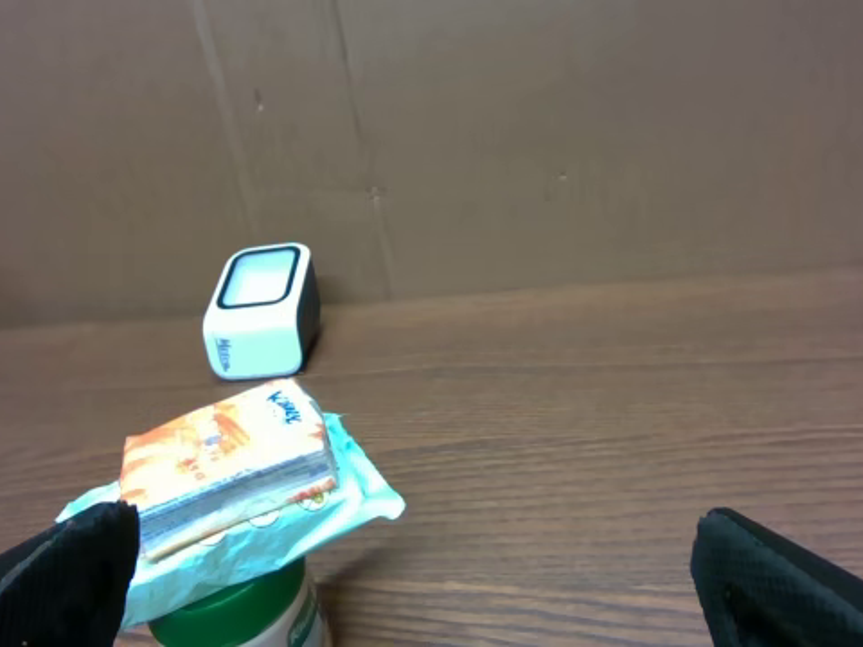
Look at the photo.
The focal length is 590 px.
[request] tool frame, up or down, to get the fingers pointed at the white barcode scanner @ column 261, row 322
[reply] It's down.
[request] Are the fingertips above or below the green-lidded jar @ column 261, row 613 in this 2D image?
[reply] In the 2D image, the fingertips are above the green-lidded jar @ column 261, row 613.
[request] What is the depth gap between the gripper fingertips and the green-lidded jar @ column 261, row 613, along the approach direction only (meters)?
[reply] Estimated 0.082 m.
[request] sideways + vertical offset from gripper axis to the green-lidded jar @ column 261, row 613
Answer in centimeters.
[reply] Move 6.0 cm left and 12.1 cm down.
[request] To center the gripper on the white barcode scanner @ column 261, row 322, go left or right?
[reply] I'm going with left.
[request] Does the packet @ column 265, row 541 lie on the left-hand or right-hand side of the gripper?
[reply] Left, no doubt.
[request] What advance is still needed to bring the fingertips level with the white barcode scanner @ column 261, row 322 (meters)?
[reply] I'd say 0.389 m.
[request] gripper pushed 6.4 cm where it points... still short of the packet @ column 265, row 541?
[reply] yes
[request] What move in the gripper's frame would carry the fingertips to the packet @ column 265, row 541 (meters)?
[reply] The gripper should go 0.056 m left, 0.089 m down and 0.086 m forward.
